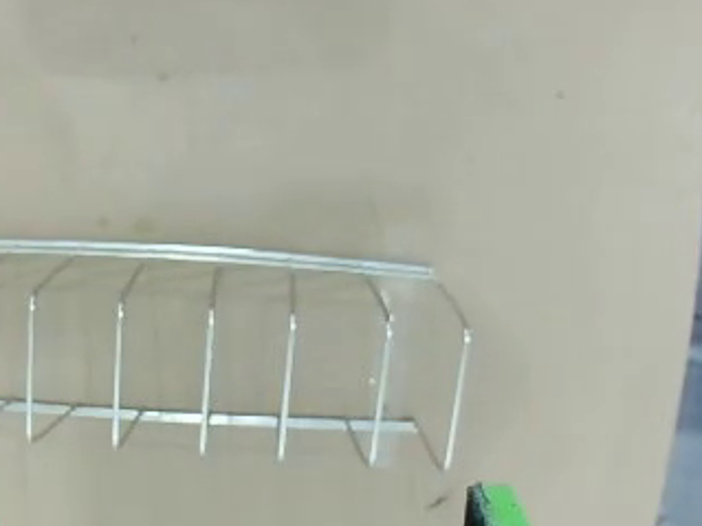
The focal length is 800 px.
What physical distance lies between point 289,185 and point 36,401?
18.3 centimetres

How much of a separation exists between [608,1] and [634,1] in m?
0.016

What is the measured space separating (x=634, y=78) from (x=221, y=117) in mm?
225

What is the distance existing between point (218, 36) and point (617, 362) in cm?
27.9

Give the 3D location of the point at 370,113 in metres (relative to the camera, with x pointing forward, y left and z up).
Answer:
(0.411, -0.011, 0.078)

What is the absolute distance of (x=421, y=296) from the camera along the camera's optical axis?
0.420m

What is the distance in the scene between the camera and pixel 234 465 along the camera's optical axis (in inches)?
16.56

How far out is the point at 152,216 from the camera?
16.15 inches

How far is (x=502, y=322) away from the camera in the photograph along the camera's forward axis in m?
0.425

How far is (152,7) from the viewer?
0.401m

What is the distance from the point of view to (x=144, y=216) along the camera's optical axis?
41.0 cm

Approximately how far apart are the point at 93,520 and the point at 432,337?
216 mm

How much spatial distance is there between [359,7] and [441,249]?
0.439ft

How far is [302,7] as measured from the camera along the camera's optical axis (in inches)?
15.93

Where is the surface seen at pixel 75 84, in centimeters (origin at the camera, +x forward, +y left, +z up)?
(40.1, 14.4, 9.7)

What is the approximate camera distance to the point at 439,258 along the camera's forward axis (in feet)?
1.377

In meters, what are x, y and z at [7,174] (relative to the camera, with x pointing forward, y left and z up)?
(0.403, 0.183, 0.050)

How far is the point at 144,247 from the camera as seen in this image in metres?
0.408
